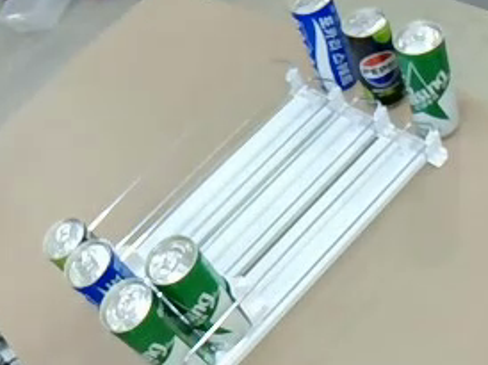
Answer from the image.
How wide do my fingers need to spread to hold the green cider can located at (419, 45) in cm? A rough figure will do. 5 cm
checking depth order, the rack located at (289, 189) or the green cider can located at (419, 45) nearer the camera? the green cider can
